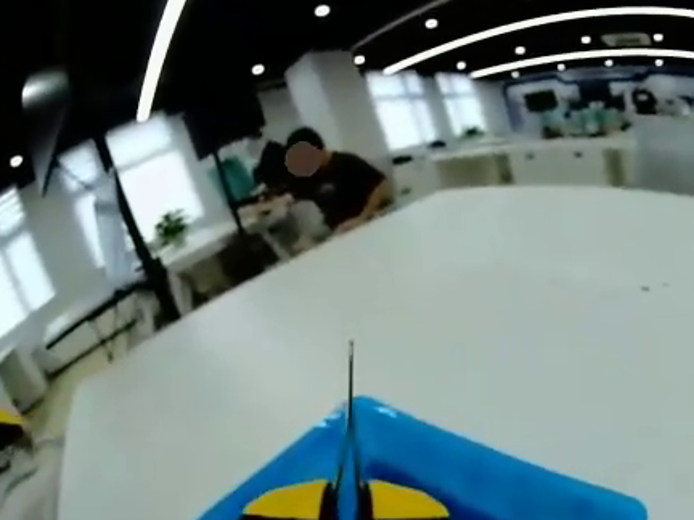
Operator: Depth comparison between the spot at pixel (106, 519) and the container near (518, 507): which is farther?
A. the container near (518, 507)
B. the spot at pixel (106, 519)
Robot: B. the spot at pixel (106, 519)
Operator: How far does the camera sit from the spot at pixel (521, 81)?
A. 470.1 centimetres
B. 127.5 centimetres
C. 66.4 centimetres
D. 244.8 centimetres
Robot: A. 470.1 centimetres
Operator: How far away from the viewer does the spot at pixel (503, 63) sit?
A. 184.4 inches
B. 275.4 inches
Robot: A. 184.4 inches
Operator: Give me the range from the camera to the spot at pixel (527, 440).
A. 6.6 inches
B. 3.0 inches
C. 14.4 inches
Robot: A. 6.6 inches
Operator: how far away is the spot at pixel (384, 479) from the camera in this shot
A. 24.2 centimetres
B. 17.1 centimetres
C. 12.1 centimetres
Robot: B. 17.1 centimetres
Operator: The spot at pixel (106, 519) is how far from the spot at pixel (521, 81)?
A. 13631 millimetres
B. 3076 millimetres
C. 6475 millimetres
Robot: C. 6475 millimetres
